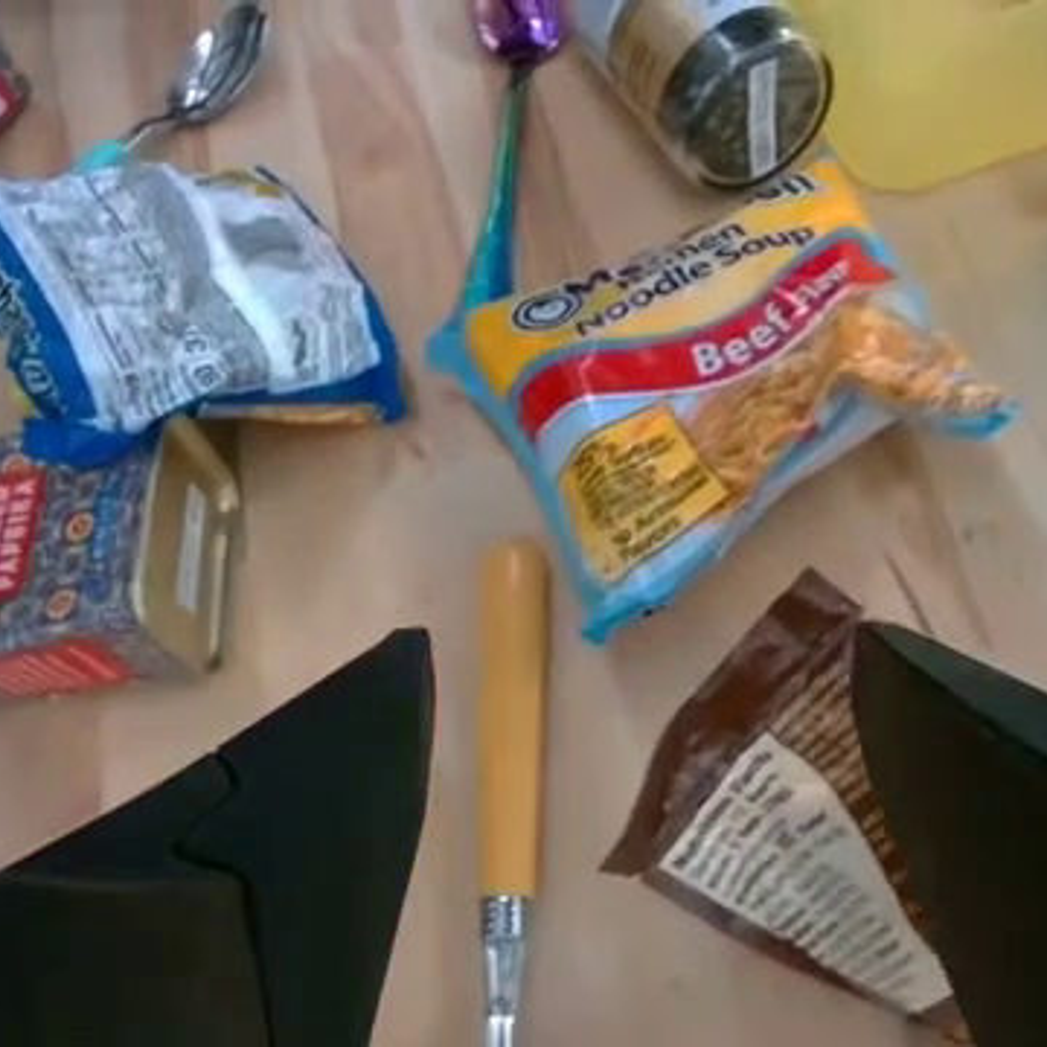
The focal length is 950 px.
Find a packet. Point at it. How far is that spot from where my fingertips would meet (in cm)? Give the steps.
Where the fingertips would meet: at (668, 677), depth ~ 10.9 cm
Packet: at (676, 379), depth ~ 24.0 cm
Ahead = object depth - fingertip depth = 24.0 - 10.9 = 13.1 cm
Right of the fingertips ~ 1.5 cm
Down from the fingertips ~ -5.3 cm
Total distance = sqrt(ahead**2 + right**2 + down**2) = sqrt(13.1**2 + 1.5**2 + (-5.3)**2) = 14.2 cm
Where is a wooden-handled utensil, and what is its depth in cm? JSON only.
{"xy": [513, 586], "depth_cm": 26.4}
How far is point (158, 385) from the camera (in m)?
0.248
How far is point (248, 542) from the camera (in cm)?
28.5
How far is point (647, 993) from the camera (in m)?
0.215
